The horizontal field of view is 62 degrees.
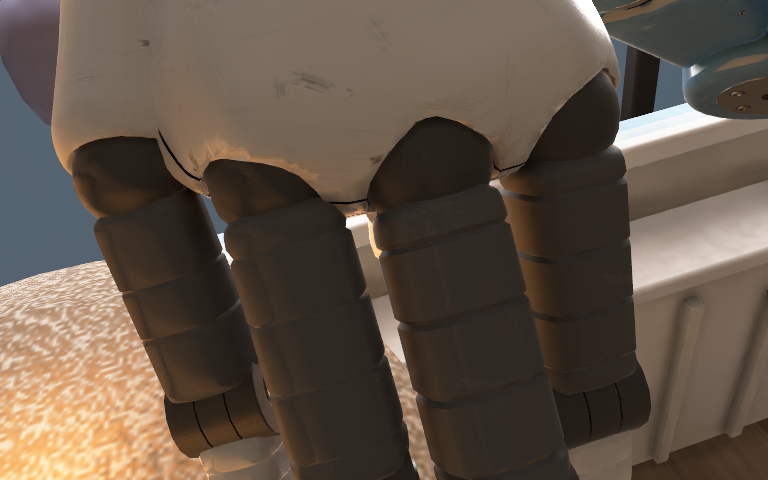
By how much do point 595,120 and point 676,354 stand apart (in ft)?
4.229

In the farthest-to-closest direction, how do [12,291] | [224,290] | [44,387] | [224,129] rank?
[12,291] → [44,387] → [224,290] → [224,129]

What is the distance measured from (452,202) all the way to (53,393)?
0.268m

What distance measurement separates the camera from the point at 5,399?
0.996ft

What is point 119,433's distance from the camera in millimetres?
278

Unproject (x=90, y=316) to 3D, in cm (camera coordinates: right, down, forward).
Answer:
(-15.7, 4.1, 34.1)

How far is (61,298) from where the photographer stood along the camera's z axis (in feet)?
1.208

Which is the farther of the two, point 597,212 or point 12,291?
point 12,291

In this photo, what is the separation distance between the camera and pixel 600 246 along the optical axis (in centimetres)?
12.5

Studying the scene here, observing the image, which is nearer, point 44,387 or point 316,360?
point 316,360

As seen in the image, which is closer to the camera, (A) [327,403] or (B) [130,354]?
(A) [327,403]

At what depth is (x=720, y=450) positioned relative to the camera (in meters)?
1.617

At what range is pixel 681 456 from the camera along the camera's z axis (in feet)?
5.313

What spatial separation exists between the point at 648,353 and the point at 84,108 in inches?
51.48

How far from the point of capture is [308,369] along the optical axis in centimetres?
11.1

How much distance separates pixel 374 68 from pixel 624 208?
57 millimetres

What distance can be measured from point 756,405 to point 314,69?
1717mm

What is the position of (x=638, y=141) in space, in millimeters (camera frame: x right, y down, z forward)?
(471, -182, 1178)

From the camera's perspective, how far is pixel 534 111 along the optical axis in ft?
0.368

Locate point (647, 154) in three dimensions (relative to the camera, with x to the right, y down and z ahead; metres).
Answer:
(0.490, -0.159, 1.183)

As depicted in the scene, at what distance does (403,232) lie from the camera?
109mm

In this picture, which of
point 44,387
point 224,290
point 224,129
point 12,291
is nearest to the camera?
point 224,129
